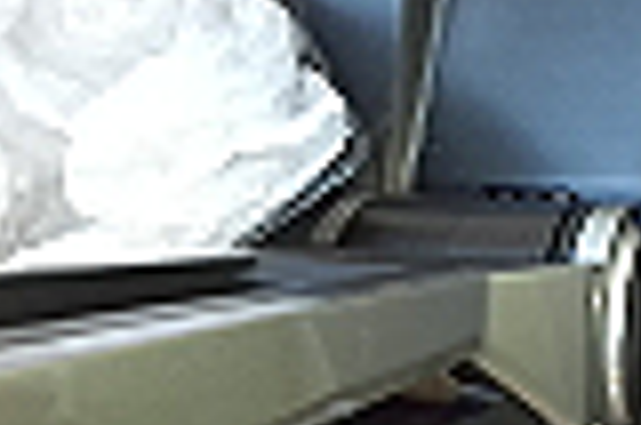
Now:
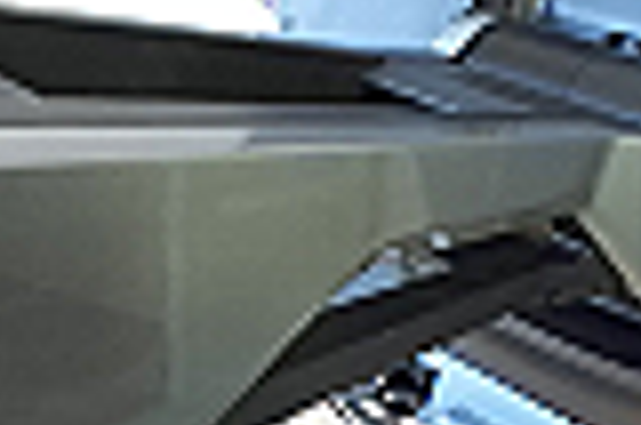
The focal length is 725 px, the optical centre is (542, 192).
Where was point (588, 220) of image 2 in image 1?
[487, 363]
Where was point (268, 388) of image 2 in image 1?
out of view
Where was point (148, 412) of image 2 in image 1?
out of view
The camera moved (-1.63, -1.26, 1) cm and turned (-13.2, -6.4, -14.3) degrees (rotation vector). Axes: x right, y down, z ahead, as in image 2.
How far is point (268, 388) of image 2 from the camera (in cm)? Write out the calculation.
Same point in image 1: out of view, so can't triangulate
Depth by eye: about 16.9 cm
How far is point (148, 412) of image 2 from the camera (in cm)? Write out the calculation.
Same point in image 1: out of view, so can't triangulate
Depth by eye: about 12.4 cm
